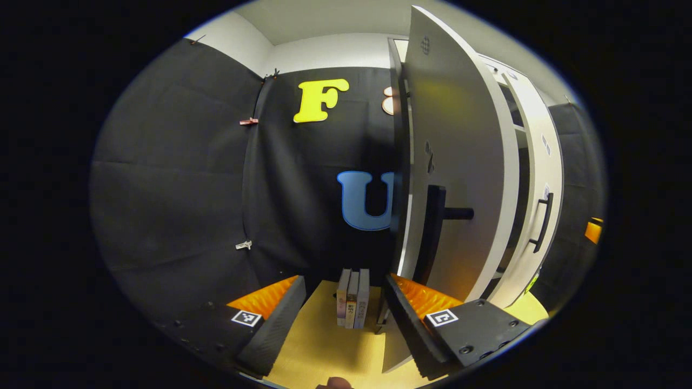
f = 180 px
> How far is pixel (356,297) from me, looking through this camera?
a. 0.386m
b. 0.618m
a.
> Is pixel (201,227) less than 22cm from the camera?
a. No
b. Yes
a.
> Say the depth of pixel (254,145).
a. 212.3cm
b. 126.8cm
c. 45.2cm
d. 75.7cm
d.
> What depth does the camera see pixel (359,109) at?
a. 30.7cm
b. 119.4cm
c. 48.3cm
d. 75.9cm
d.
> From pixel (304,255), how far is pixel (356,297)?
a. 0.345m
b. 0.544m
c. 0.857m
b.
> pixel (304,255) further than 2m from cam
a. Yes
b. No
b.
